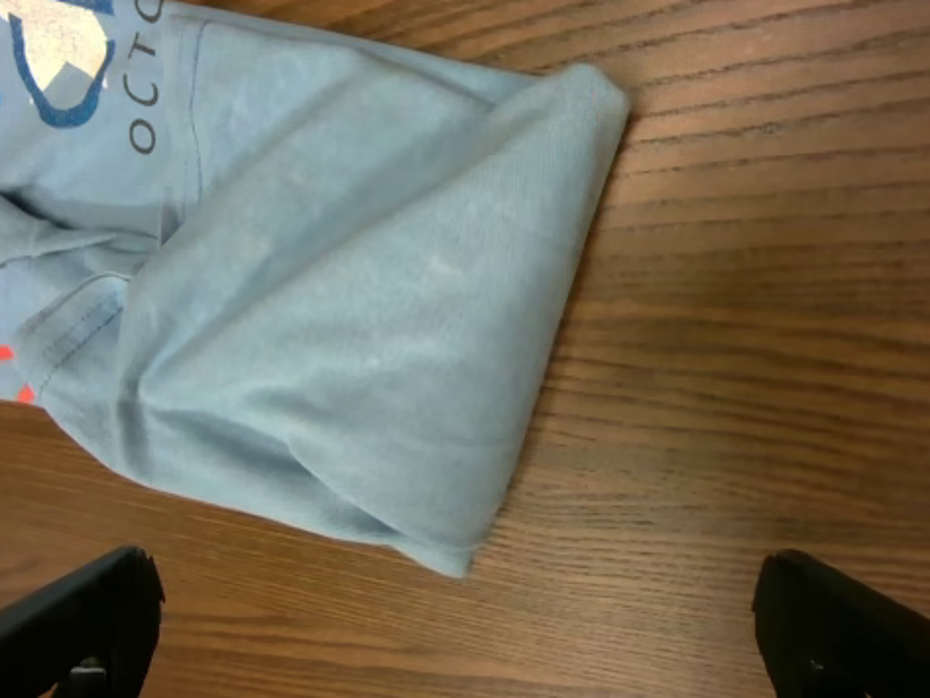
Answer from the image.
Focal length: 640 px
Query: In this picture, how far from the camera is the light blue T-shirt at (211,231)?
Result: 9.6 in
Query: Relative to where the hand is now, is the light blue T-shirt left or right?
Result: Left
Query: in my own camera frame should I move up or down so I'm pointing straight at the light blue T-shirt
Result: Up
